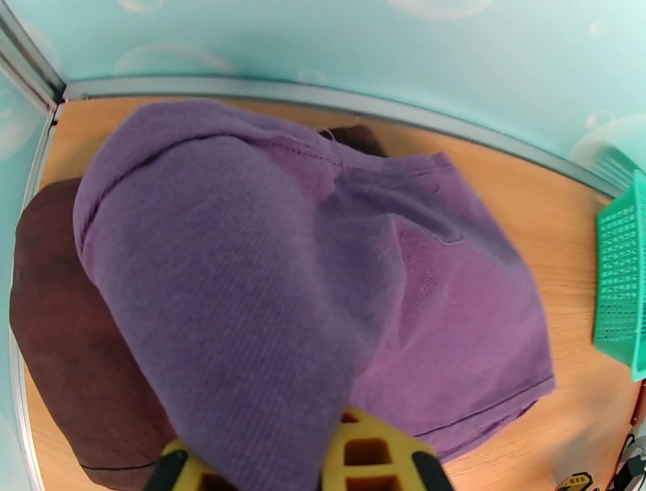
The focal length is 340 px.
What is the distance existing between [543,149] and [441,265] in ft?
1.052

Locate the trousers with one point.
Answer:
(324, 266)

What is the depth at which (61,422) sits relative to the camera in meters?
0.184

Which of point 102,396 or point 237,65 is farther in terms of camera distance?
point 237,65

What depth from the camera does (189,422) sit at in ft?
0.189

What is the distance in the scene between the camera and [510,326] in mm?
227

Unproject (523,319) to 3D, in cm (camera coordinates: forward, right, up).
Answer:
(23.0, 18.2, -5.8)

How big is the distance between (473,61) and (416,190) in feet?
0.504

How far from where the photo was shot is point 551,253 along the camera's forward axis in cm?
31.6

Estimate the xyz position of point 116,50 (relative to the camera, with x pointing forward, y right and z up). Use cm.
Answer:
(26.2, -19.2, 20.4)

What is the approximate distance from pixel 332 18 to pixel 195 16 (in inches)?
4.71

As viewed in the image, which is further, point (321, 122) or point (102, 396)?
point (321, 122)

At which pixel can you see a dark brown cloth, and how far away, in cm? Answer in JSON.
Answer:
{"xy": [64, 338], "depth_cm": 18.4}

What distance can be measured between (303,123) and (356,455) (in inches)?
11.32

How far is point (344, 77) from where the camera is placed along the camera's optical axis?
1.033 ft

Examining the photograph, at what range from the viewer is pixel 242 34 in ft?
0.848

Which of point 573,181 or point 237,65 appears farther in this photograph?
point 573,181

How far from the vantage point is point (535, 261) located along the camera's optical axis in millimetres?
312

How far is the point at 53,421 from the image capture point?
0.230 meters
